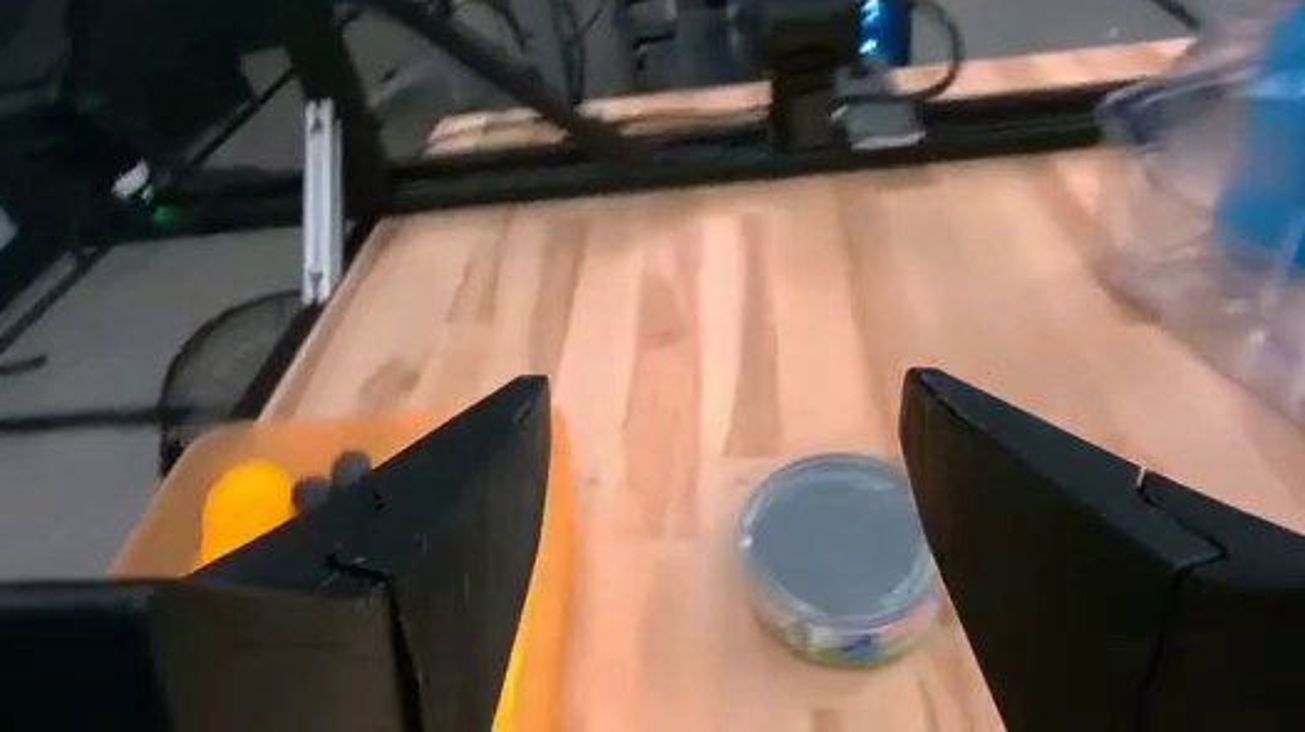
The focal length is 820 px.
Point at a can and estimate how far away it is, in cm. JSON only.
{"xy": [839, 554], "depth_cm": 32.9}
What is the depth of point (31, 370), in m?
2.01
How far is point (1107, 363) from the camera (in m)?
0.44
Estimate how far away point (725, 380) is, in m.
0.47
